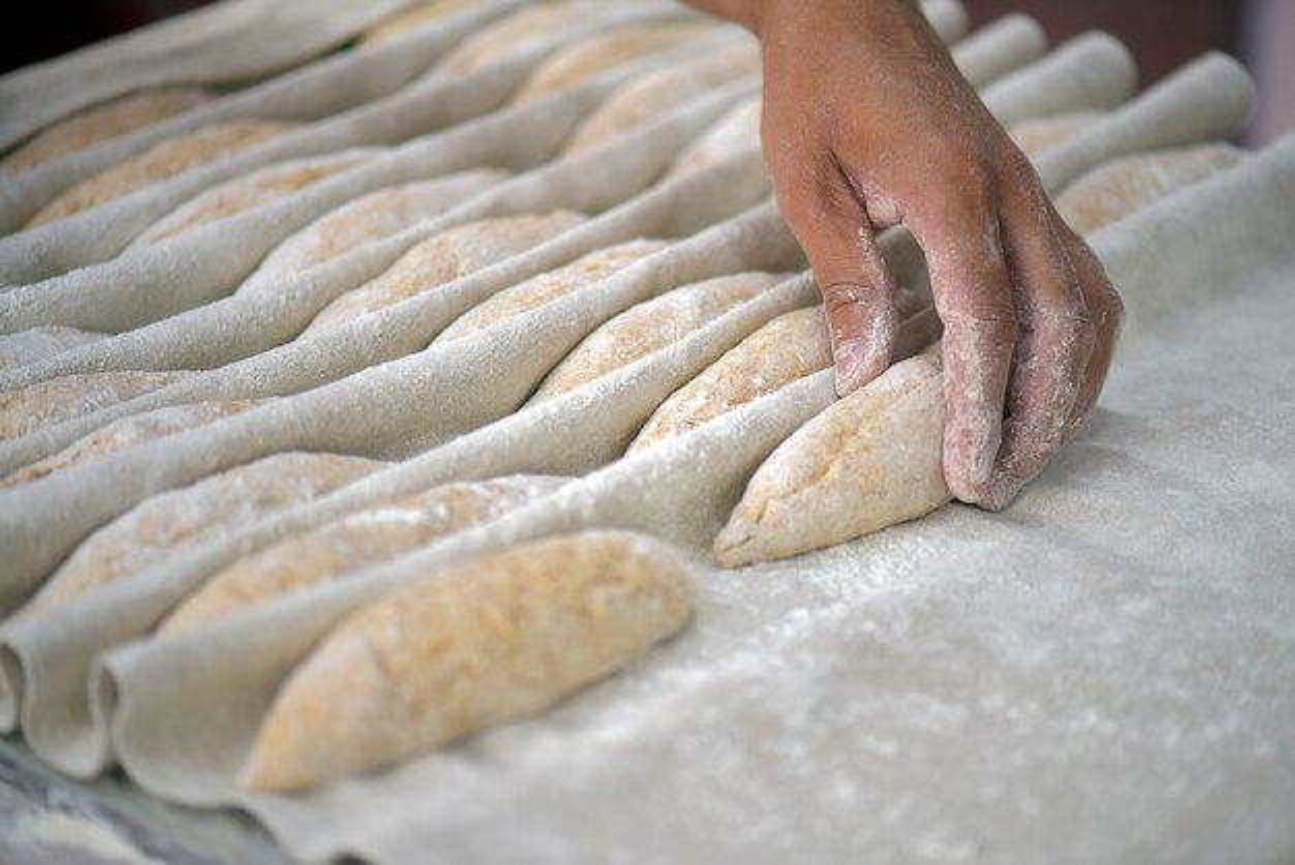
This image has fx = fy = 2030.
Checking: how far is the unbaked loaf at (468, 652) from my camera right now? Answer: 75.7 cm
